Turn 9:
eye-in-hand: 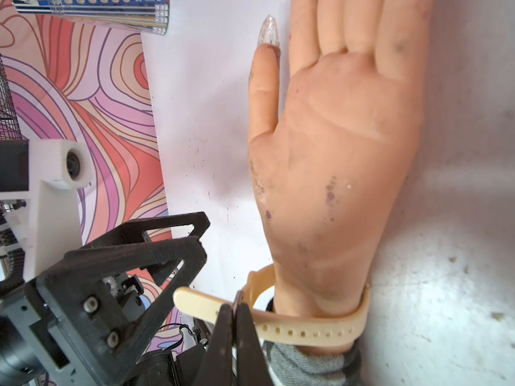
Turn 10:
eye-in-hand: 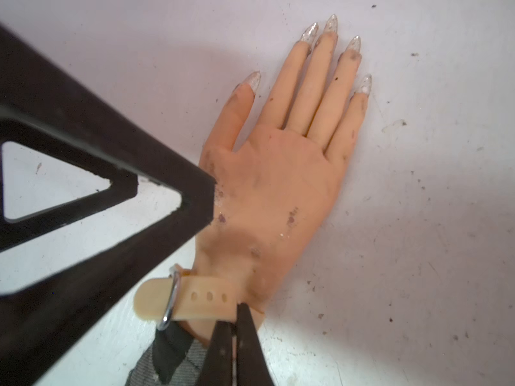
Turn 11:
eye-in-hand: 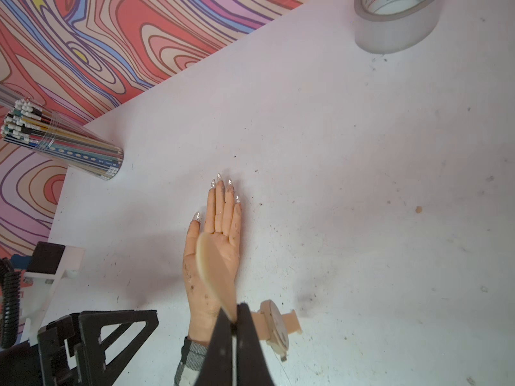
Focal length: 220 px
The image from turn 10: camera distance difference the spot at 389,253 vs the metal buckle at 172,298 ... 6.8 cm
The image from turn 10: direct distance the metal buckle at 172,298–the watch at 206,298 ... 1.3 cm
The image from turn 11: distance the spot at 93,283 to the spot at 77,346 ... 27.3 cm
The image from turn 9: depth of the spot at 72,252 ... 11.5 cm
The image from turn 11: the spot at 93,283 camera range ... 40.4 cm
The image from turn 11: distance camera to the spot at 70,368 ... 19.5 cm
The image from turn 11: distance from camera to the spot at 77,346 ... 18.6 cm
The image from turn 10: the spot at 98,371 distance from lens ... 15.0 cm
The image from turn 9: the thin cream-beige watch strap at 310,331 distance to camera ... 10.4 cm
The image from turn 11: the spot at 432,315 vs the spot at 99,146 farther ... the spot at 99,146
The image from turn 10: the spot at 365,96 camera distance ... 15.8 cm
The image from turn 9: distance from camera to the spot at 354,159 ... 8.3 cm
